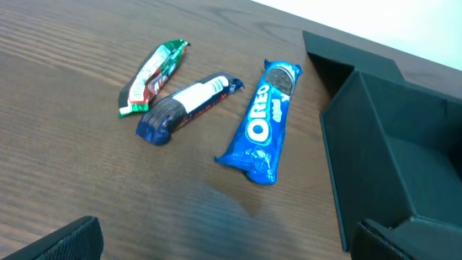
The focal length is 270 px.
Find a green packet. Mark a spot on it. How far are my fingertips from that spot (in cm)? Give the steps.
Where the fingertips would meet: at (222, 232), depth ≈ 9.5 cm
Green packet: at (161, 62), depth ≈ 30.5 cm
Ahead = object depth - fingertip depth = 30.5 - 9.5 = 21.0 cm
Right of the fingertips ≈ -7.0 cm
Down from the fingertips ≈ -11.5 cm
Distance = √(ahead² + right² + down²) = √(21.0² + (-7.0)² + (-11.5)²) = 24.9 cm
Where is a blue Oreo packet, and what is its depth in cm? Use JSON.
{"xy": [252, 155], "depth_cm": 24.9}
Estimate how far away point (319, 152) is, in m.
0.32
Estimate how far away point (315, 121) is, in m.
0.36
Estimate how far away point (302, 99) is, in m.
0.38
